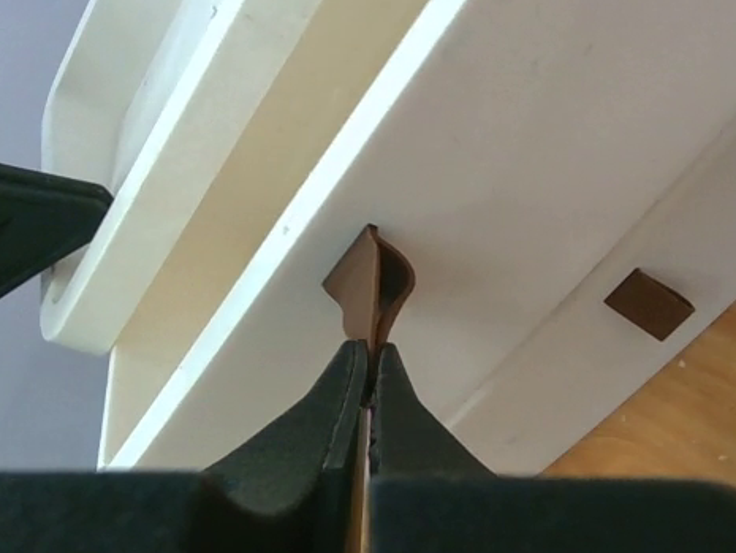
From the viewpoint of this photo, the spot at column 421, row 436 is 3.6 inches away.
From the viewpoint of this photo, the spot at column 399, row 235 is 6.3 inches away.
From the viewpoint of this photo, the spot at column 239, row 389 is 7.4 inches away.
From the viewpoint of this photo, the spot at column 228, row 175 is 9.1 inches away.
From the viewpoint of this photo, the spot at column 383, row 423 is 3.8 inches away.
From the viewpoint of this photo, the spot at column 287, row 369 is 7.3 inches away.
